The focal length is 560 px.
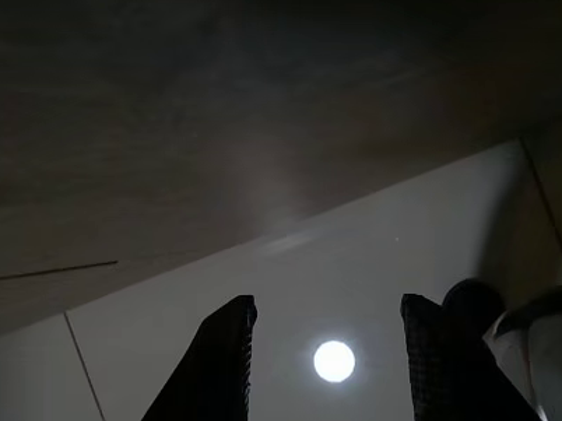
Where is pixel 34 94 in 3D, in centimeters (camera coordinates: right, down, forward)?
(-3.4, -1.6, 7.7)

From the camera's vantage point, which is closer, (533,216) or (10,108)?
(10,108)

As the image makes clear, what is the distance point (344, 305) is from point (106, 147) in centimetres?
56.4

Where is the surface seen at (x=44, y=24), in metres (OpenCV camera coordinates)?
(-0.027, -0.021, 0.064)

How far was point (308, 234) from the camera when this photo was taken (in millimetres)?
652

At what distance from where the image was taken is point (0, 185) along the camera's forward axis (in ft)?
0.340

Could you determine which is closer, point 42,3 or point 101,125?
point 42,3

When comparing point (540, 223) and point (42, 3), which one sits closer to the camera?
point (42, 3)

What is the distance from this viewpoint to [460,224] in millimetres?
611

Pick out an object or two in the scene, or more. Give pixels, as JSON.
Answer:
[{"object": "pale tiled floor", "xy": [315, 277]}]

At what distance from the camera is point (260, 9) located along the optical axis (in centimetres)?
8.0

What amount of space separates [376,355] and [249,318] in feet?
1.858

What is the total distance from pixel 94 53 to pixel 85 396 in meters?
0.767

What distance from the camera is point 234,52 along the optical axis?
8.8cm

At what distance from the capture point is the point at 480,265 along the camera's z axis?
0.608 metres

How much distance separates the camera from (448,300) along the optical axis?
606 millimetres

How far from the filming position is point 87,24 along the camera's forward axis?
0.222 ft
